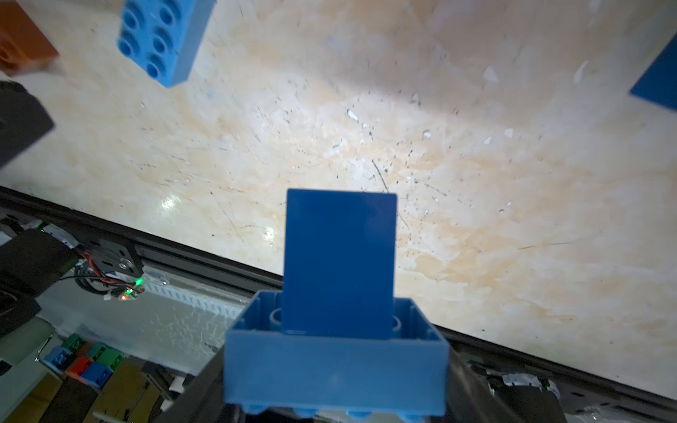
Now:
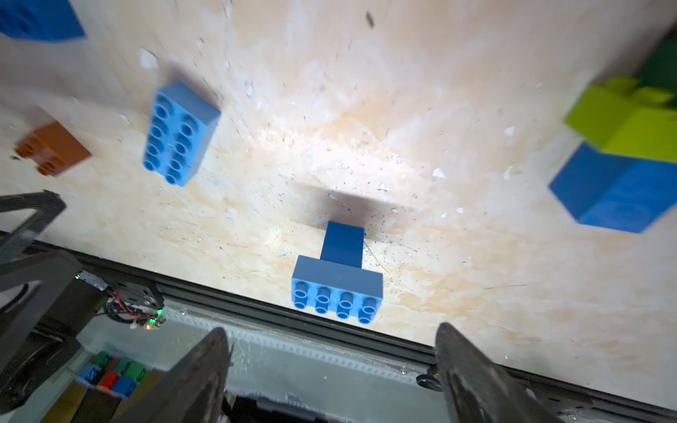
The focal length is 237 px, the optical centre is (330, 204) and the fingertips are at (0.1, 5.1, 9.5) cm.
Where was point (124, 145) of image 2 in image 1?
[98, 38]
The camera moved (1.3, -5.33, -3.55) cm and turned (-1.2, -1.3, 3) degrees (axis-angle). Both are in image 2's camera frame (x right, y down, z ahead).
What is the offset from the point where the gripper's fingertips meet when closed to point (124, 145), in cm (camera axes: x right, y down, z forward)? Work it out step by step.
Match in image 1: (98, 38)
Lens distortion: small
With the camera's turn undone = (98, 38) rotated by (1.2, 1.3, -3) degrees = (97, 47)
Disparity in y = 47 - 145 = -98 px
Pixels from centre = 47 - 204 = -157 px
Depth = (focal length * move down - pixels from centre * move ahead) / disparity = (237 * (-5.33) - (-157) * (-3.55)) / (-98) = (-1263.21 - 557.35) / (-98) = -1820.56 / (-98) = 18.6 cm
Right of the camera ≈ -16.2 cm
Down from the camera ≈ -4.3 cm
Offset = (right, down, depth) - fingertips = (-16.2, -4.3, 18.6) - (0.1, 5.1, 9.5) = (-16.3, -9.4, 9.1) cm
Is that point where the fingertips would close? no
